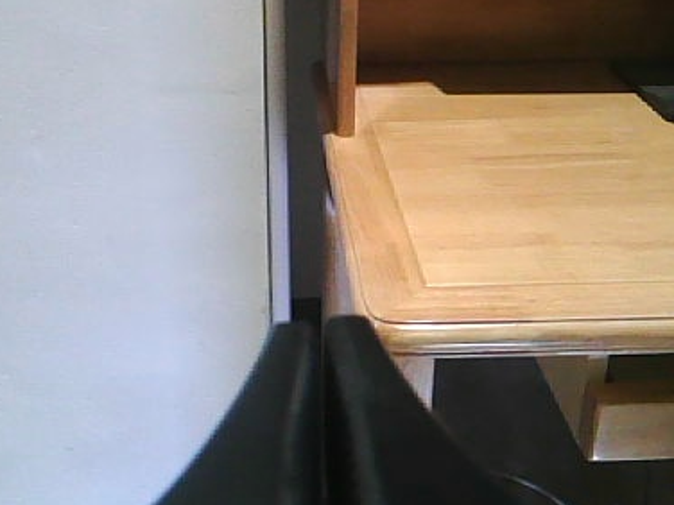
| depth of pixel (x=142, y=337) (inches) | 34.3 |
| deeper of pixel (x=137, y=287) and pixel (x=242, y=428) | pixel (x=137, y=287) |
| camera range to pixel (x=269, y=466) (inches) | 3.3 |
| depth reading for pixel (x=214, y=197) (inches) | 31.7 |
